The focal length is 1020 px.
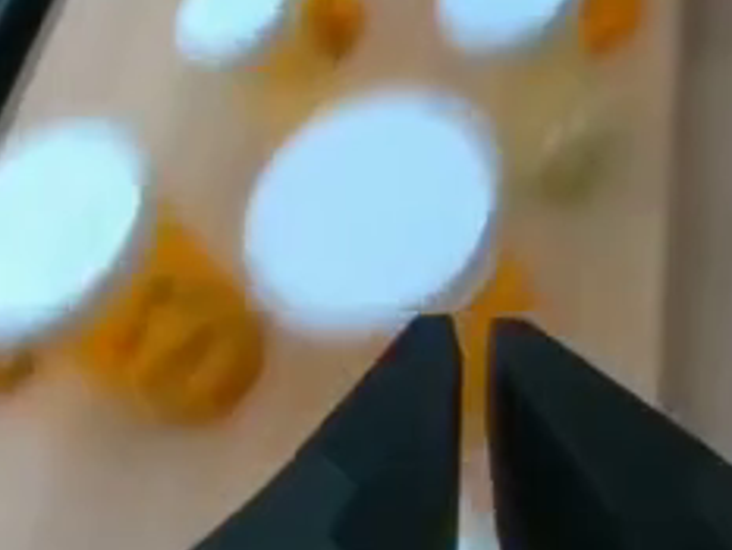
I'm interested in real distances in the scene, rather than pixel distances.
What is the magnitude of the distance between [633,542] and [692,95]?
25.0 cm

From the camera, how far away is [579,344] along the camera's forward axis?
222mm

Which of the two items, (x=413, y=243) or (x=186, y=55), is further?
(x=186, y=55)

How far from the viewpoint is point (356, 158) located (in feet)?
0.586

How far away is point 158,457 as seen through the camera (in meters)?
0.245

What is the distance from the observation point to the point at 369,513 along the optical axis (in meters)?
0.066

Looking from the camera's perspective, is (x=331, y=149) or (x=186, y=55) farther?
(x=186, y=55)

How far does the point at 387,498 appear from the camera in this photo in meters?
0.068

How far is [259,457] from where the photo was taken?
23.6cm

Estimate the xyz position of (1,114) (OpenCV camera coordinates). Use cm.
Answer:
(-14.0, -6.2, 39.0)

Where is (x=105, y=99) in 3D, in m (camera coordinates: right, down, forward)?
(-0.079, -0.054, 0.307)

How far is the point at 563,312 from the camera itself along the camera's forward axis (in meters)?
0.226

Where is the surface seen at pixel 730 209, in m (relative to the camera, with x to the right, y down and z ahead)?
(0.098, -0.018, 0.272)

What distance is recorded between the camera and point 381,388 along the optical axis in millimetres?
87

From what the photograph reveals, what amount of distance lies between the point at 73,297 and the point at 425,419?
12.1cm

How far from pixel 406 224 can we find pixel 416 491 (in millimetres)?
103

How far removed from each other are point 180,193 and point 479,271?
0.444ft

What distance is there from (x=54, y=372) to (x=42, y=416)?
12 mm

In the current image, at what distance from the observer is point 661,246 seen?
225mm

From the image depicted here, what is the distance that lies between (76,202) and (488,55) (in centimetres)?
8.4
